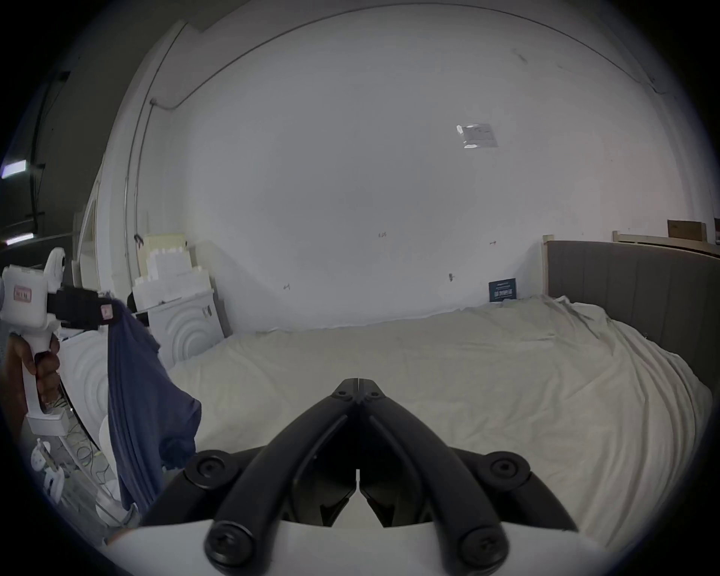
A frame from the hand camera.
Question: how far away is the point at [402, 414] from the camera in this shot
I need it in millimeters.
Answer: 73

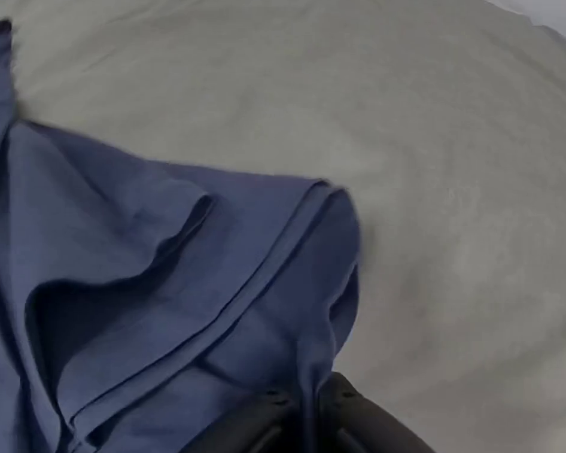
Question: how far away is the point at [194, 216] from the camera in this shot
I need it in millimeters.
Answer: 128

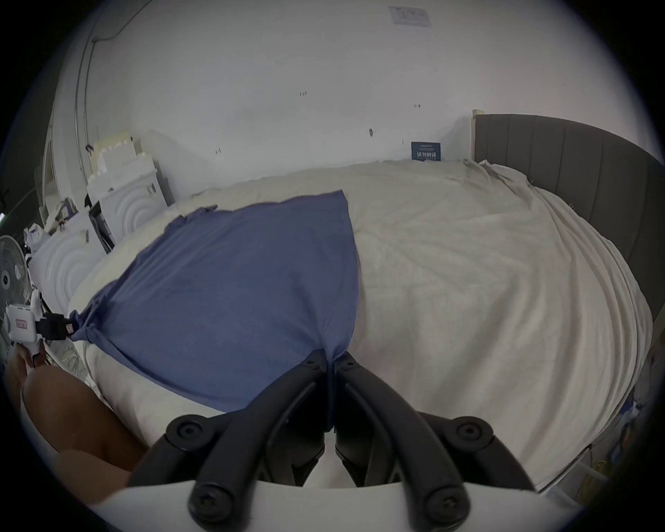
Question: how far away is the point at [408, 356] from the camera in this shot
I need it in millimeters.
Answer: 150

